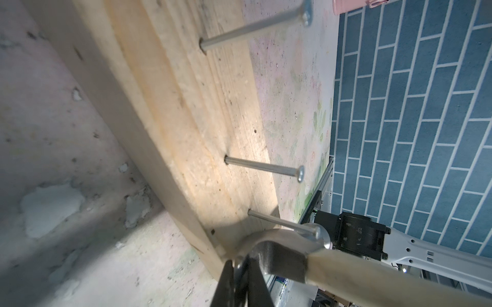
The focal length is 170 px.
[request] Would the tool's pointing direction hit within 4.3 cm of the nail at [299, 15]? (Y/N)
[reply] N
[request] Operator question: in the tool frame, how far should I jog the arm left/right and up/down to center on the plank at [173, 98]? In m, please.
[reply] You'd move 0.028 m to the left and 0.079 m up.
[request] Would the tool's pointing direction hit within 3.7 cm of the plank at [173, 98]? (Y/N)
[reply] N
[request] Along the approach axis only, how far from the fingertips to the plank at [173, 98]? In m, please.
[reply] That'd be 0.012 m.
